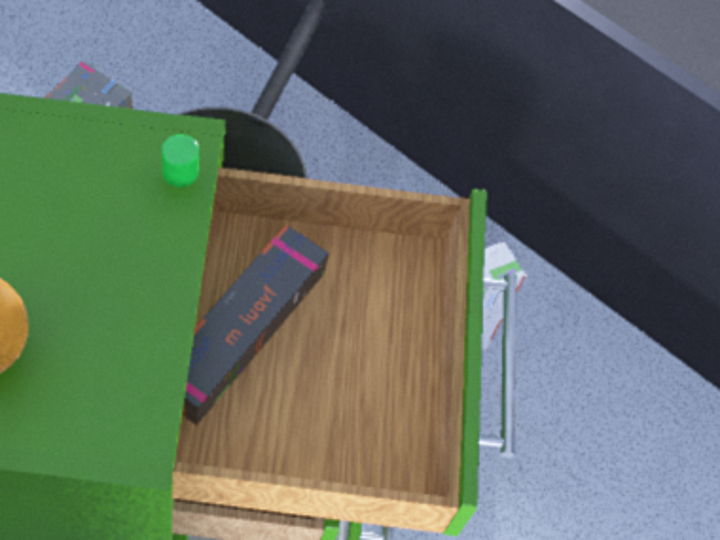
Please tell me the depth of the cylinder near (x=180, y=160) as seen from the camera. Around 99.3 centimetres.
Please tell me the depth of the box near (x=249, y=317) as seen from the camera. Around 102.8 centimetres.
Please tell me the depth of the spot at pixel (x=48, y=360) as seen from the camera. Around 92.7 centimetres.
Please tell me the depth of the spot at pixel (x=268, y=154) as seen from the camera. Around 144.9 centimetres.
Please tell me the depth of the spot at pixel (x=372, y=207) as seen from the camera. Around 109.9 centimetres.
